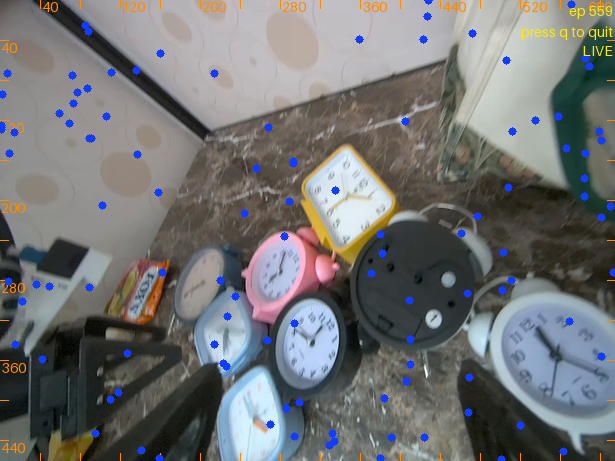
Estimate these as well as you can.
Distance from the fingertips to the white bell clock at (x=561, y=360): 19.2 cm.
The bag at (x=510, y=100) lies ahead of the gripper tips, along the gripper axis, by 16.3 cm.
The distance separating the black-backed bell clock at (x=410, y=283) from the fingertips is 16.4 cm.
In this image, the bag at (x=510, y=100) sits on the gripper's right.
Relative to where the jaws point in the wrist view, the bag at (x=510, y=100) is 8.1 cm up.
